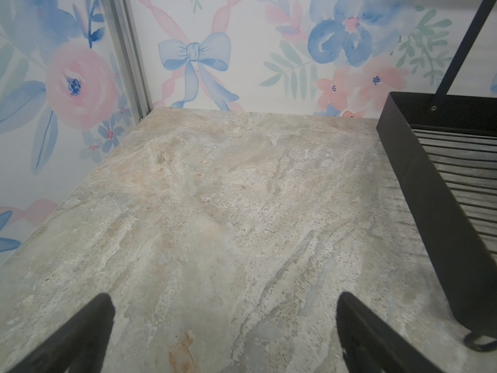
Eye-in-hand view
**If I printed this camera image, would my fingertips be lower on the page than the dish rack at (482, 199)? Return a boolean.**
true

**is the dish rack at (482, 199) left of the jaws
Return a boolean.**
false

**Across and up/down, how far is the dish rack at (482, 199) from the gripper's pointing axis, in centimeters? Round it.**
right 30 cm, then down 6 cm

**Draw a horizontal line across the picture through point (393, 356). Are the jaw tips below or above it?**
above

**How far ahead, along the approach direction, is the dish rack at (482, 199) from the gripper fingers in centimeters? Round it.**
about 16 cm

